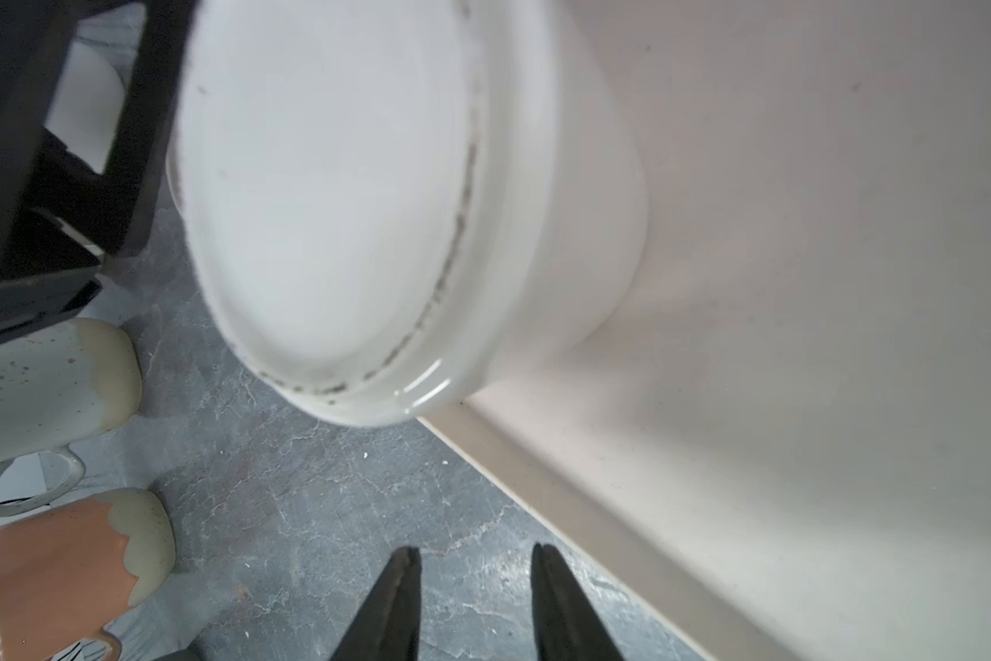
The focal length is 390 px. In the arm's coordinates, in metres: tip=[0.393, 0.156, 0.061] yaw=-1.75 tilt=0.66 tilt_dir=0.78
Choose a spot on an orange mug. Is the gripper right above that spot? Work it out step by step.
Orange mug: pixel (62, 568)
Spot straight below the gripper: (529, 500)
Error right in the picture ~ -0.311 m
Error up in the picture ~ -0.104 m
Picture right, in the arm's axes = (cos(yaw), sin(yaw)) = (cos(-1.75), sin(-1.75)) = (-0.178, -0.984)
Picture up, in the arm's axes = (-sin(yaw), cos(yaw)) = (0.984, -0.178)
Move = error right * picture right + error up * picture up = -0.311 * (-0.178, -0.984) + (-0.104) * (0.984, -0.178) = (-0.047, 0.325) m
New position = tip + move = (0.393, 0.156) + (-0.047, 0.325) = (0.346, 0.481) m
Distance to move = sqrt((-0.047)**2 + 0.325**2) = 0.328 m
Lined up (within 0.02 m)? 0.328 >= 0.02, so no
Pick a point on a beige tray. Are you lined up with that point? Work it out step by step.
Beige tray: pixel (782, 443)
Spot straight below the gripper: (529, 500)
Error right in the picture ~ 0.063 m
Error up in the picture ~ 0.026 m
Picture right, in the arm's axes = (cos(yaw), sin(yaw)) = (cos(-1.75), sin(-1.75)) = (-0.178, -0.984)
Picture up, in the arm's axes = (-sin(yaw), cos(yaw)) = (0.984, -0.178)
Move = error right * picture right + error up * picture up = 0.063 * (-0.178, -0.984) + 0.026 * (0.984, -0.178) = (0.014, -0.067) m
New position = tip + move = (0.393, 0.156) + (0.014, -0.067) = (0.407, 0.089) m
Distance to move = sqrt(0.014**2 + (-0.067)**2) = 0.068 m
Lined up (within 0.02 m)? 0.068 >= 0.02, so no
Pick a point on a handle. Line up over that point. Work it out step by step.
Handle: pixel (70, 458)
Spot straight below the gripper: (529, 500)
Error right in the picture ~ -0.356 m
Error up in the picture ~ -0.048 m, after correcting for the viewing angle (in raw pixels, the point is above the landing spot)
Picture right, in the arm's axes = (cos(yaw), sin(yaw)) = (cos(-1.75), sin(-1.75)) = (-0.178, -0.984)
Picture up, in the arm's axes = (-sin(yaw), cos(yaw)) = (0.984, -0.178)
Move = error right * picture right + error up * picture up = -0.356 * (-0.178, -0.984) + (-0.048) * (0.984, -0.178) = (0.016, 0.359) m
New position = tip + move = (0.393, 0.156) + (0.016, 0.359) = (0.409, 0.515) m
Distance to move = sqrt(0.016**2 + 0.359**2) = 0.359 m
Lined up to begin with (within 0.02 m)? 0.359 >= 0.02, so no
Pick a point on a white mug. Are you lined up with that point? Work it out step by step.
White mug: pixel (51, 388)
Spot straight below the gripper: (529, 500)
Error right in the picture ~ -0.328 m
Error up in the picture ~ 0.007 m
Picture right, in the arm's axes = (cos(yaw), sin(yaw)) = (cos(-1.75), sin(-1.75)) = (-0.178, -0.984)
Picture up, in the arm's axes = (-sin(yaw), cos(yaw)) = (0.984, -0.178)
Move = error right * picture right + error up * picture up = -0.328 * (-0.178, -0.984) + 0.007 * (0.984, -0.178) = (0.065, 0.322) m
New position = tip + move = (0.393, 0.156) + (0.065, 0.322) = (0.458, 0.478) m
Distance to move = sqrt(0.065**2 + 0.322**2) = 0.328 m
Lined up (within 0.02 m)? 0.328 >= 0.02, so no
